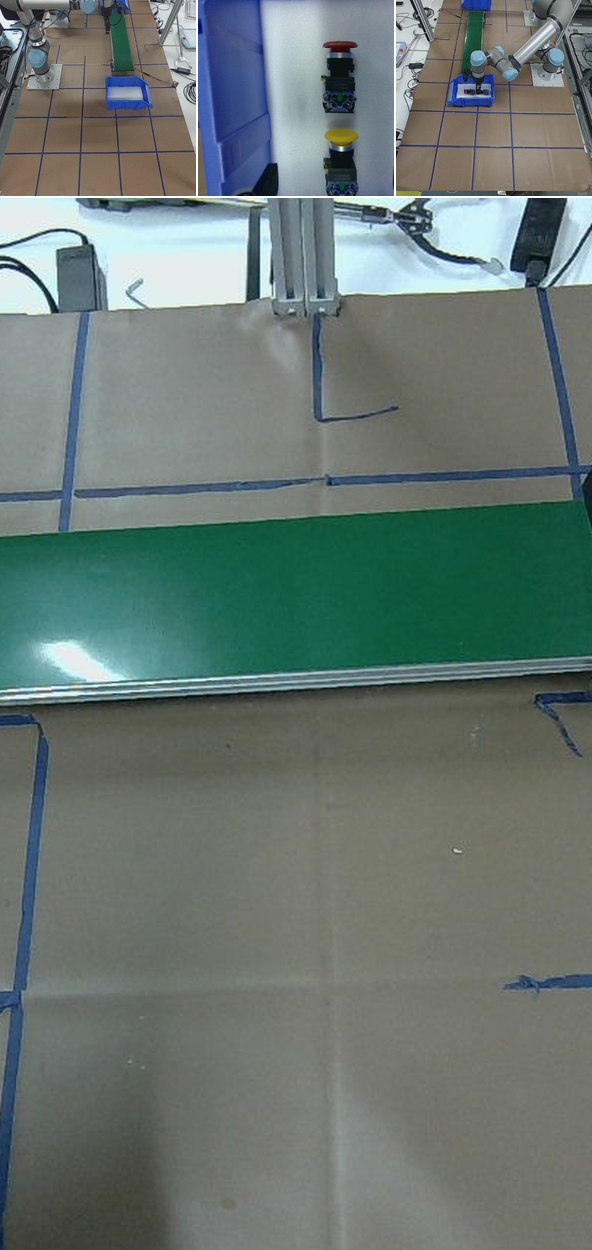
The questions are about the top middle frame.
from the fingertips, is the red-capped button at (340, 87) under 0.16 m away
yes
